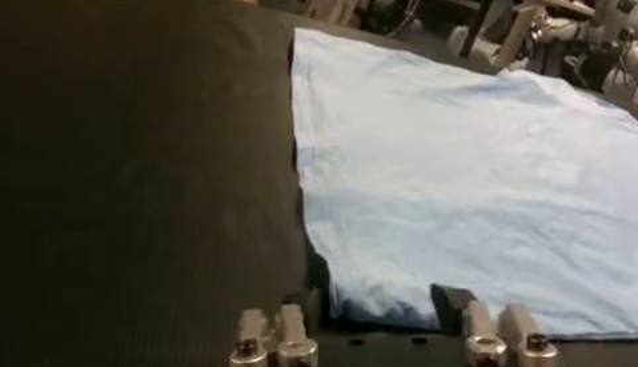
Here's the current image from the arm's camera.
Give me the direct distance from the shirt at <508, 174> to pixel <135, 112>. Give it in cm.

about 32.3 centimeters

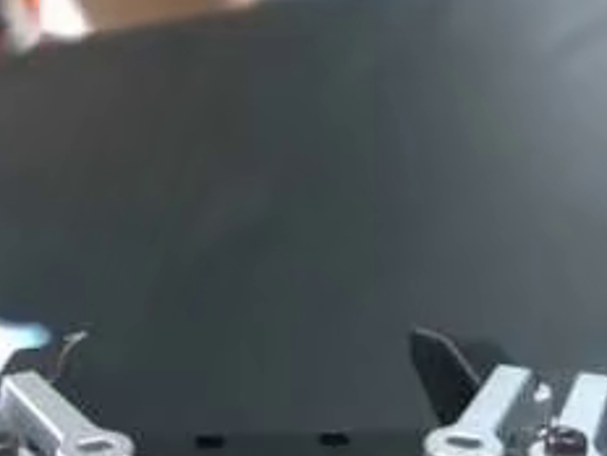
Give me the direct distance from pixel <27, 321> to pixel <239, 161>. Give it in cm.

about 14.0 centimeters

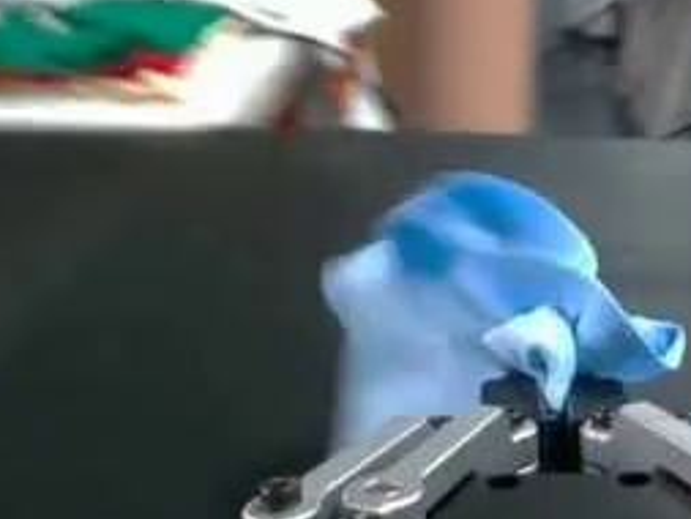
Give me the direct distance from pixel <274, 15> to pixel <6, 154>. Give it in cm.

about 36.5 centimeters

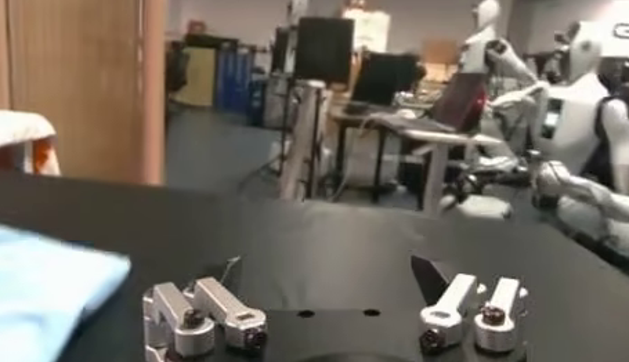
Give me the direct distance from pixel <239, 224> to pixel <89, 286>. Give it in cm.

about 25.5 centimeters

